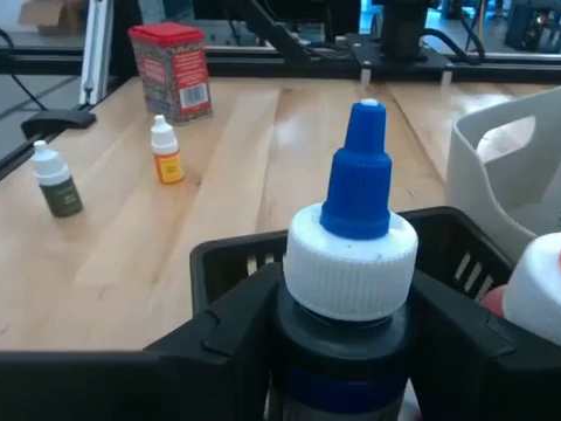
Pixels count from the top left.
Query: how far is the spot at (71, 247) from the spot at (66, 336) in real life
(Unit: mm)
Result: The distance is about 67 mm.
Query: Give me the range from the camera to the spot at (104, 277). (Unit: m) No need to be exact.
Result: Somewhere near 0.21 m.
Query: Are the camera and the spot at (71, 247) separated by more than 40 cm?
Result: no
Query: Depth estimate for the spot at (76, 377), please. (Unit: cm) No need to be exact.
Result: Close to 4 cm.
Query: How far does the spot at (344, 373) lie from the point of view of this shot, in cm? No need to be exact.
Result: It's roughly 7 cm from the lens.
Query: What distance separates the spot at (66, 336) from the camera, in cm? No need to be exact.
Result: Approximately 18 cm.
